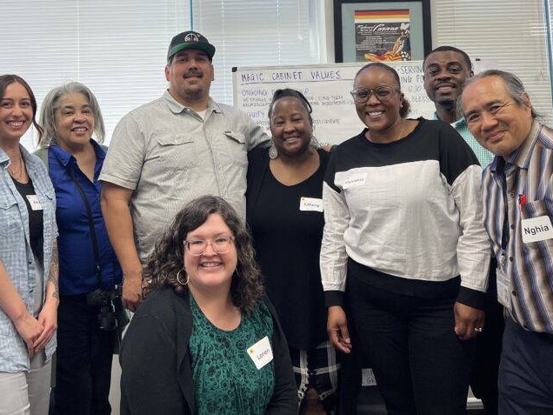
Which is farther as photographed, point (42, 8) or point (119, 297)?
point (42, 8)

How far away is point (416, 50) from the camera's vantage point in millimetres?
3691

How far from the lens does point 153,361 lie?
1371 millimetres

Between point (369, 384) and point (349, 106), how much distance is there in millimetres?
1713

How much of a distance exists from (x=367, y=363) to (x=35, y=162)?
150 cm

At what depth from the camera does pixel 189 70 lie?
2.27 meters

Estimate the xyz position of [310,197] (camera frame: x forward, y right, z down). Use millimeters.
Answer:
(2155, 137, -39)

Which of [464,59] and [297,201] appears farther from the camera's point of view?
[464,59]

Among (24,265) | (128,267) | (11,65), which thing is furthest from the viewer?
(11,65)

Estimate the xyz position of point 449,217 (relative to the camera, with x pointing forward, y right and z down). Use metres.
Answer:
(1.89, 0.60, 0.04)

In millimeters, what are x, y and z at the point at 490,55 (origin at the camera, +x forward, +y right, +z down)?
(3885, 1525, -1090)

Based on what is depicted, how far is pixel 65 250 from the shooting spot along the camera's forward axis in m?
2.13

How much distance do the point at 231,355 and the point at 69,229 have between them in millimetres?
1046

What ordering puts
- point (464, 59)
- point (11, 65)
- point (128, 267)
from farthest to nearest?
point (11, 65), point (464, 59), point (128, 267)

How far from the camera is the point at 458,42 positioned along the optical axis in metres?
3.86

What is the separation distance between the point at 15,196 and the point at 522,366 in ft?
5.57

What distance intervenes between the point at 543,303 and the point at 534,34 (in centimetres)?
303

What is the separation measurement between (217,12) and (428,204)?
253 cm

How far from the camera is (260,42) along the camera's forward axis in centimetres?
379

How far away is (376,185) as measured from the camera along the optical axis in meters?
1.91

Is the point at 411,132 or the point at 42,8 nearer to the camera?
the point at 411,132

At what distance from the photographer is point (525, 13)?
3.92 metres

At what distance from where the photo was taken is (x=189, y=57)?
7.48 ft
